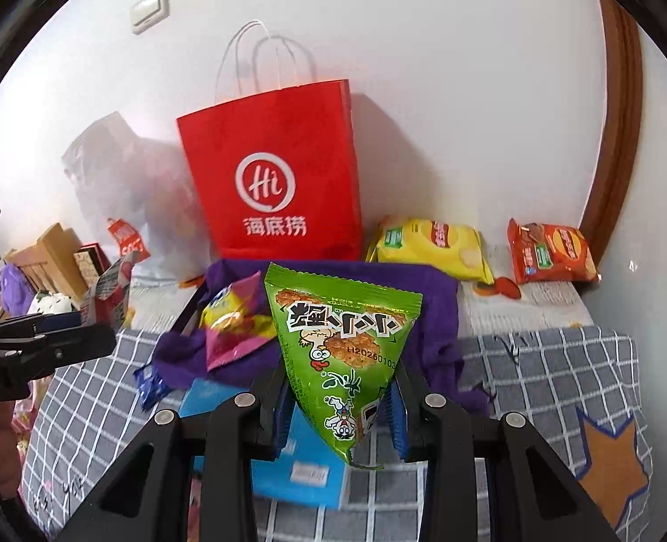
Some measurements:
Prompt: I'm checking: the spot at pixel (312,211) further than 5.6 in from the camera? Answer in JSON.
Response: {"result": true}

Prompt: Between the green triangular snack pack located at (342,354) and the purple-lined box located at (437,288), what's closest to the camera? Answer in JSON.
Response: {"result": "green triangular snack pack"}

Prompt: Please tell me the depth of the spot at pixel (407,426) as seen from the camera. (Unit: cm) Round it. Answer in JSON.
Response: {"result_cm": 7}

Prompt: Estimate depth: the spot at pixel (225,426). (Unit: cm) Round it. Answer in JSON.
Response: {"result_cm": 6}

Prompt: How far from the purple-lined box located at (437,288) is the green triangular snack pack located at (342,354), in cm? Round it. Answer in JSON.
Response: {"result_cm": 27}

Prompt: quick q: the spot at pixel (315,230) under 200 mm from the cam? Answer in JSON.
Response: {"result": false}

